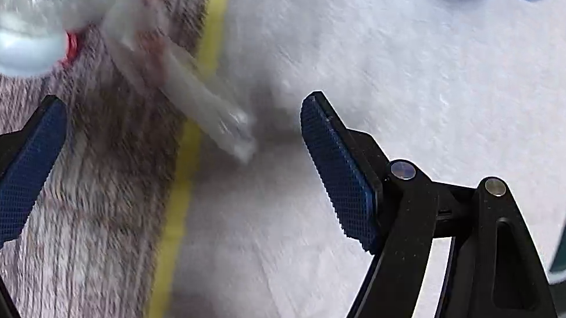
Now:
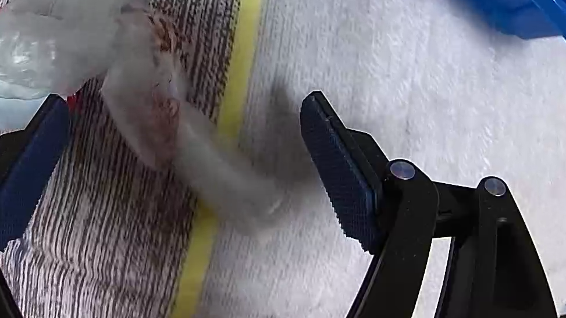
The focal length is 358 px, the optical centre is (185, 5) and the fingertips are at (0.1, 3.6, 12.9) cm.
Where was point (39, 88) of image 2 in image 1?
[50, 25]
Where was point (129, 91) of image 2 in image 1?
[123, 28]
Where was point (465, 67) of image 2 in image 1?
[417, 15]
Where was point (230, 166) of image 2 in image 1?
[210, 90]
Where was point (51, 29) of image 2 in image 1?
out of view
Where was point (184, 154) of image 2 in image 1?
[170, 78]
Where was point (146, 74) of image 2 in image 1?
[137, 13]
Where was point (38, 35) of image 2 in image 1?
out of view
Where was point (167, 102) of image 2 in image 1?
[156, 34]
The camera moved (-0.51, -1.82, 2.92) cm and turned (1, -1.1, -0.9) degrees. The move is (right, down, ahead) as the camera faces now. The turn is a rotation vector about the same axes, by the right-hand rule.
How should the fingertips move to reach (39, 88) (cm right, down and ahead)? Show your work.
Match in image 1: (50, 25)
Lens distortion: too large to triangulate
Depth by eye ≈ 12.0 cm
Right of the camera ≈ -5.3 cm
Down from the camera ≈ 3.0 cm
From the fingertips = (right, down, depth) - fingertips = (-5.3, 3.0, 12.0) - (0.1, 3.6, 12.9) = (-5.4, -0.6, -0.9) cm
Is that point where the fingertips would close? no
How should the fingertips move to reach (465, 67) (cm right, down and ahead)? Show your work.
Match in image 1: (417, 15)
Lens distortion: too large to triangulate
Depth by eye ≈ 12.3 cm
Right of the camera ≈ 12.6 cm
Down from the camera ≈ 2.8 cm
From the fingertips = (right, down, depth) - fingertips = (12.6, 2.8, 12.3) - (0.1, 3.6, 12.9) = (12.5, -0.8, -0.6) cm
Is that point where the fingertips would close? no
